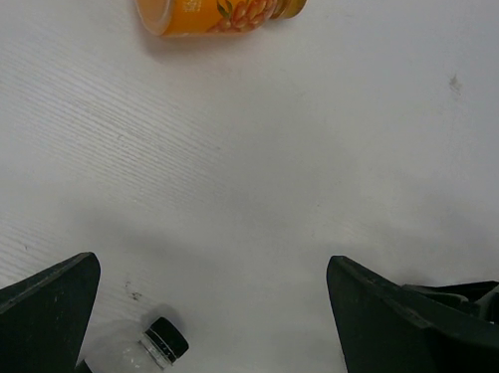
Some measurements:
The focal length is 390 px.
Measure the width of the black cap from the image. [meters] Roughly is fine. The real-world width of the black cap is close to 0.02 metres.
Checking: how far is the orange bottle from my camera right now (meters)? Roughly is fine. The orange bottle sits 0.22 metres from the camera.
What's the overall length of the black cap (meters)? Roughly is fine. Physically, the black cap is about 0.03 metres in length.
